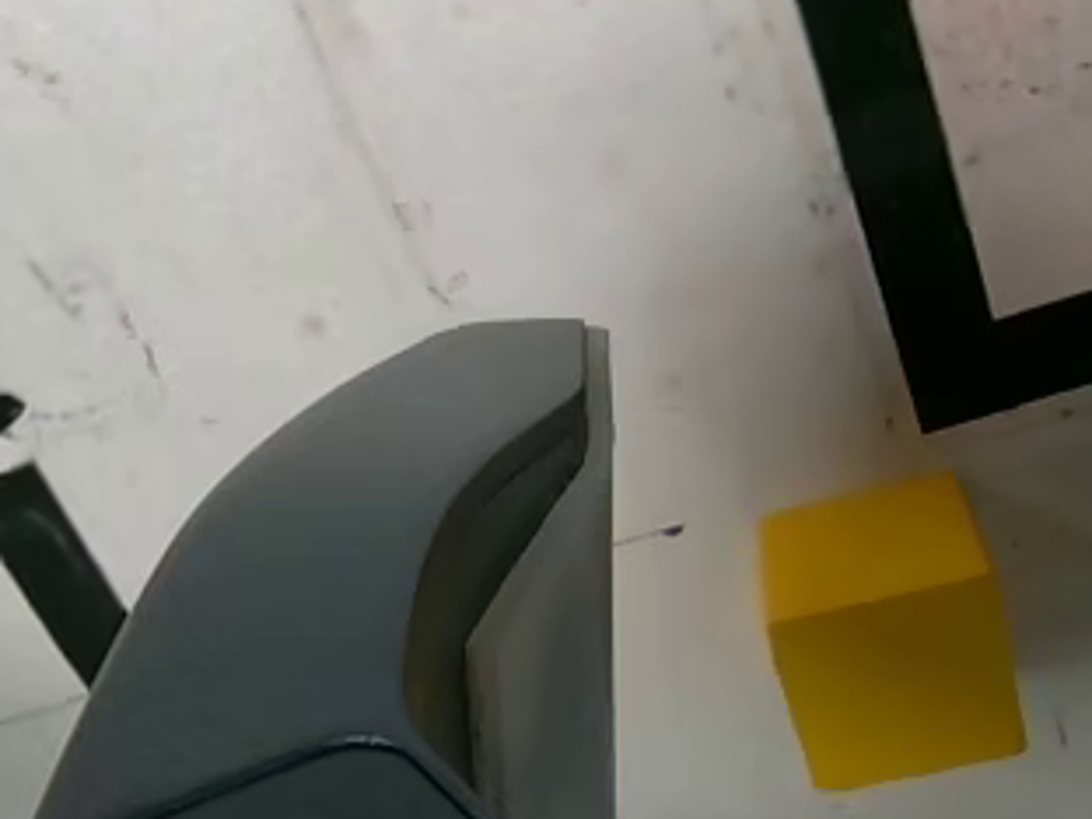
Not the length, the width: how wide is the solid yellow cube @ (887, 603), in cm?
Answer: Approx. 4.0 centimetres.
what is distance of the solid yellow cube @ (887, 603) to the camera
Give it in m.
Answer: Approx. 0.236 metres.
